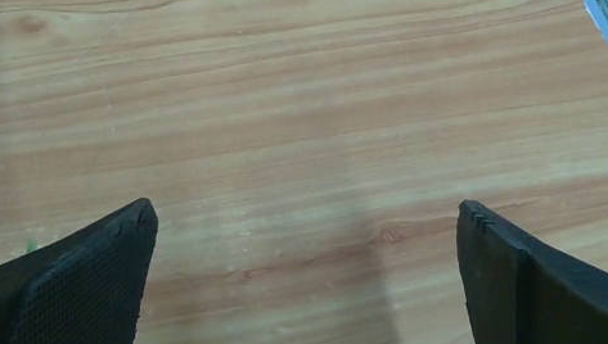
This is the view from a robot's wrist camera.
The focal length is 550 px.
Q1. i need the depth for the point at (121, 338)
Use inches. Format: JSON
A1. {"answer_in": 5.1}

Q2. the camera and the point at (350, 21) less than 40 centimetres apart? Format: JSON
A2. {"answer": true}

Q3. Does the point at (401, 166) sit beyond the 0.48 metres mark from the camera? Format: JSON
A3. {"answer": false}

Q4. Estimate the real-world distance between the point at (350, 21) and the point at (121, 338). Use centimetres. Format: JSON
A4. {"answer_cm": 16.7}

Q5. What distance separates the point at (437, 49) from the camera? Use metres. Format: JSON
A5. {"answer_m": 0.246}

